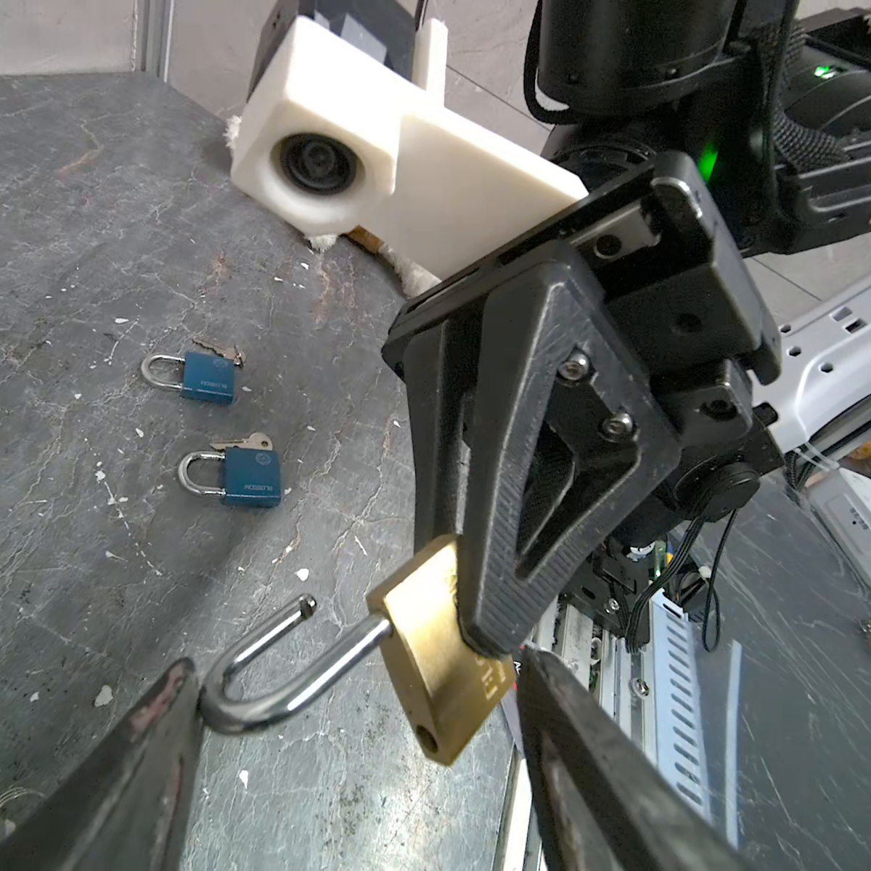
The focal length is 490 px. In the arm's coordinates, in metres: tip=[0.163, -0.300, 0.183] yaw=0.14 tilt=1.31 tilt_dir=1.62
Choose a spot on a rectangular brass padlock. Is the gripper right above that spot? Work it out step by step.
Rectangular brass padlock: at (438, 678)
Going straight down, the gripper lands at: (223, 852)
Error right in the image ~ 0.016 m
Error up in the image ~ 0.004 m
Image right, in the arm's axes = (cos(yaw), sin(yaw)) = (cos(0.14), sin(0.14)) = (0.990, 0.140)
Image up, in the arm's axes = (-sin(yaw), cos(yaw)) = (-0.140, 0.990)
Move = error right * image right + error up * image up = 0.016 * (0.990, 0.140) + 0.004 * (-0.140, 0.990) = (0.015, 0.006) m
Goal = tip + move = (0.163, -0.300) + (0.015, 0.006) = (0.178, -0.294) m
Distance to move = sqrt(0.015**2 + 0.006**2) = 0.016 m
Lined up (within 0.02 m)? 0.016 < 0.02, so yes
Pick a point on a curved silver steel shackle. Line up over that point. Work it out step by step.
Curved silver steel shackle: at (276, 700)
Going straight down, the gripper lands at: (223, 852)
Error right in the image ~ -0.017 m, after correcting for the viewing angle (in raw pixels, the point is right of the landing spot)
Error up in the image ~ -0.004 m
Image right, in the arm's axes = (cos(yaw), sin(yaw)) = (cos(0.14), sin(0.14)) = (0.990, 0.140)
Image up, in the arm's axes = (-sin(yaw), cos(yaw)) = (-0.140, 0.990)
Move = error right * image right + error up * image up = -0.017 * (0.990, 0.140) + (-0.004) * (-0.140, 0.990) = (-0.016, -0.006) m
Goal = tip + move = (0.163, -0.300) + (-0.016, -0.006) = (0.147, -0.306) m
Distance to move = sqrt((-0.016)**2 + (-0.006)**2) = 0.017 m
Lined up before the move (within 0.02 m)? 0.017 < 0.02, so yes
